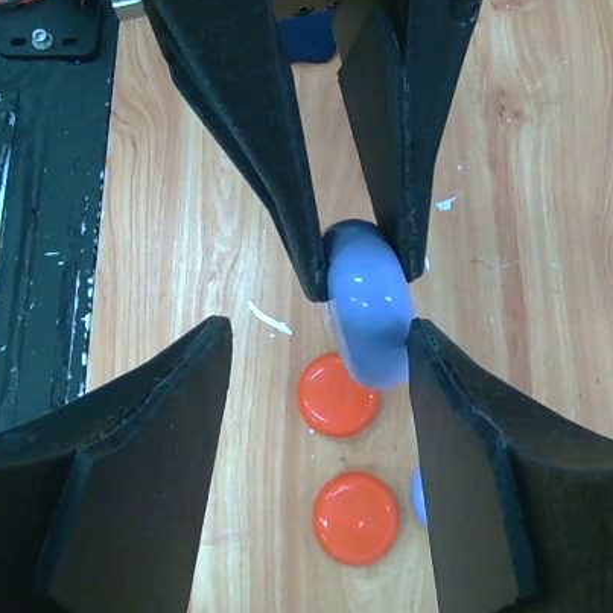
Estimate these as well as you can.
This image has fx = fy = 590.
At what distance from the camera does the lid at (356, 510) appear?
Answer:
That's 0.325 metres.
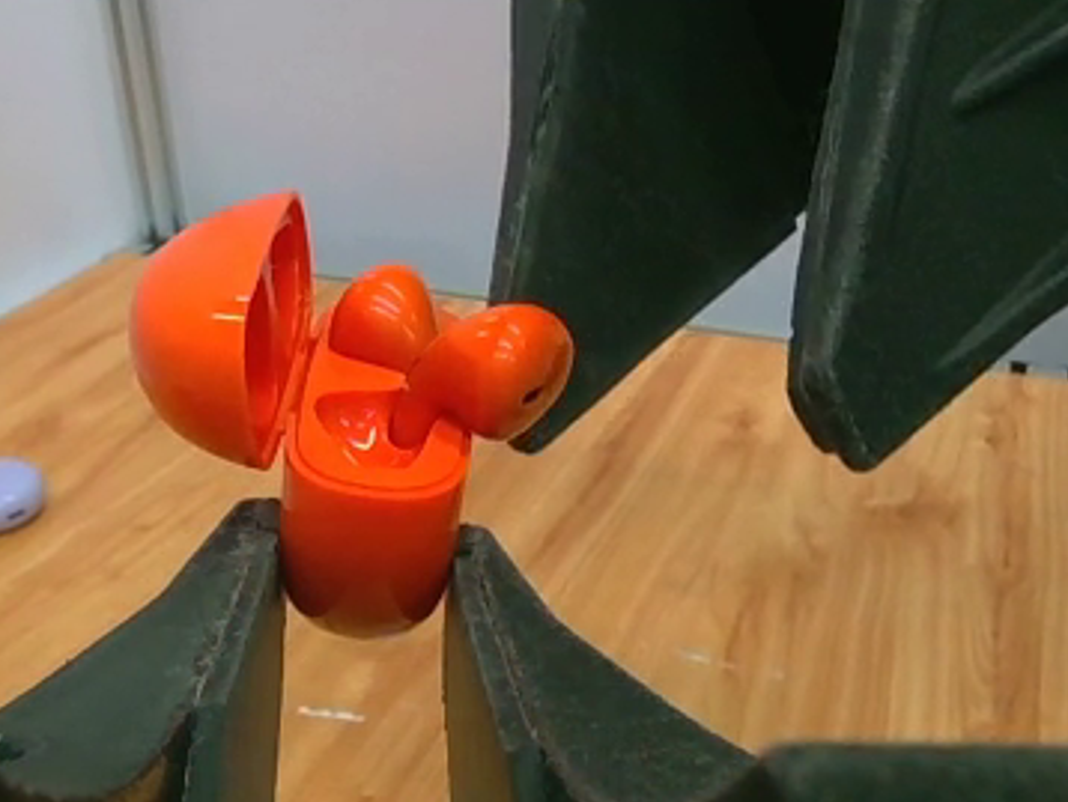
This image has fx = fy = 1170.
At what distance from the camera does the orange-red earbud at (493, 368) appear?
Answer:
That's 0.122 metres.
